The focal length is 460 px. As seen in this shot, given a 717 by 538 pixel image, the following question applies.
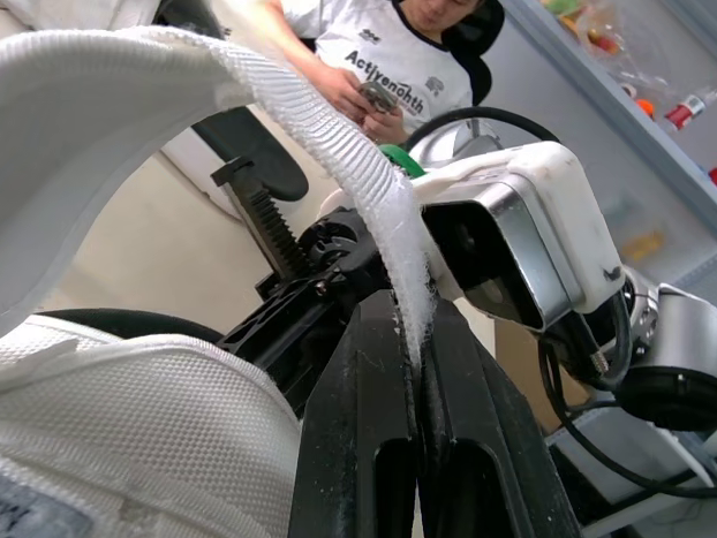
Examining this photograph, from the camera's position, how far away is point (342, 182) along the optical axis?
7.5 cm

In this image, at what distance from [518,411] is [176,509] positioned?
66 mm

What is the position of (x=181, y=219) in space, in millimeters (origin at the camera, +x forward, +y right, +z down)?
(233, -91, -25)

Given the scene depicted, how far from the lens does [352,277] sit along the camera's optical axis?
141 mm

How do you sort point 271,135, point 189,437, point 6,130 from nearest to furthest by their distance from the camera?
1. point 6,130
2. point 189,437
3. point 271,135

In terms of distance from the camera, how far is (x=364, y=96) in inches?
34.89

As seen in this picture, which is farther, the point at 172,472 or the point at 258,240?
the point at 258,240

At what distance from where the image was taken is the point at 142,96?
0.256 feet

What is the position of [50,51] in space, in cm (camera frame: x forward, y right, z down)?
(6.3, -4.4, -3.1)

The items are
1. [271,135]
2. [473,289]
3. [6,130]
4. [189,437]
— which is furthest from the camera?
[271,135]

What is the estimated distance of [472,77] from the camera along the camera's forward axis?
1146 mm

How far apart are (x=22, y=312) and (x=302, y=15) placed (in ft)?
3.502

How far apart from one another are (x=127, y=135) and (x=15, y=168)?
20mm

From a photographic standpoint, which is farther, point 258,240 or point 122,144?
point 258,240

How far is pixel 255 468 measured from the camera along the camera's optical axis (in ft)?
0.322

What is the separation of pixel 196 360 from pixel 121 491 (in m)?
0.031

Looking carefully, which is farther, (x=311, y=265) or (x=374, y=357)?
(x=311, y=265)

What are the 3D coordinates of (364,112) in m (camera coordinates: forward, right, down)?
(0.896, 0.012, -0.310)

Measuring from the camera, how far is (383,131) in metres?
0.918

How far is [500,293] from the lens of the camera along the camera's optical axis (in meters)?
0.125

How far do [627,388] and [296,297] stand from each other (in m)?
0.216

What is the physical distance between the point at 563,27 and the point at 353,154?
4.730 ft

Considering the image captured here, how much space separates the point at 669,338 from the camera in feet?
0.817
